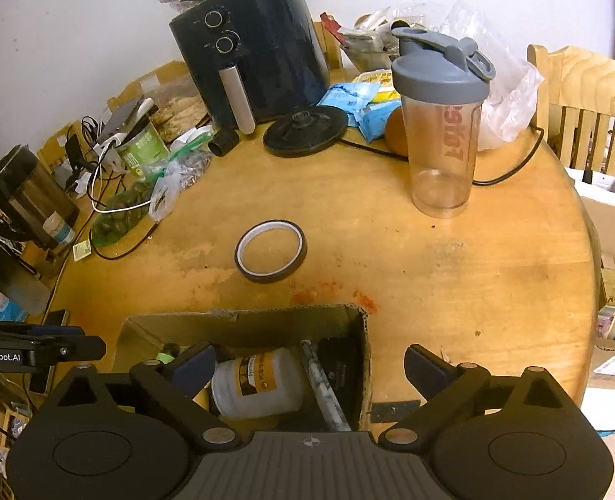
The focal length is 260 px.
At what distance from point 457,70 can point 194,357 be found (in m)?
0.24

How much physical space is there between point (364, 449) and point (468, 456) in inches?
1.00

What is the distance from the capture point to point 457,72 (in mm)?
126

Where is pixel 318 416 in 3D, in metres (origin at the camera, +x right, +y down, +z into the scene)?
(0.008, 0.134, 0.177)

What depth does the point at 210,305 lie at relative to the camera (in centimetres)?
25.3

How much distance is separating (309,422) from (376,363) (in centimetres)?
7.5

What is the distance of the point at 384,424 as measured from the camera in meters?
0.16

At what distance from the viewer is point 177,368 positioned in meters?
0.09

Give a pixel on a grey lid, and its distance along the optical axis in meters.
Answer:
[439,74], 0.131 meters

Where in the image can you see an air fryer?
[264, 45]

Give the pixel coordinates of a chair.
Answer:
[596,99]

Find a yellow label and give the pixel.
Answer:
(256, 381)

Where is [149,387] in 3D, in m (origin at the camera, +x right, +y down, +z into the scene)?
(-0.051, 0.043, 0.062)

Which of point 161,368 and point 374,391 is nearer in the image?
point 161,368

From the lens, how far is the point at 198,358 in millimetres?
102

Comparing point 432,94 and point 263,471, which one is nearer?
point 263,471

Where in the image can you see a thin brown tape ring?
(299, 244)

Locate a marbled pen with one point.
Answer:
(323, 390)

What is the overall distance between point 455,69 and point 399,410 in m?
0.26

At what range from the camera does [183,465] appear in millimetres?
36

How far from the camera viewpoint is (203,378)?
0.337ft

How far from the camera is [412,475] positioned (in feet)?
0.11

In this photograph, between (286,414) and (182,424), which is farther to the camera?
(286,414)
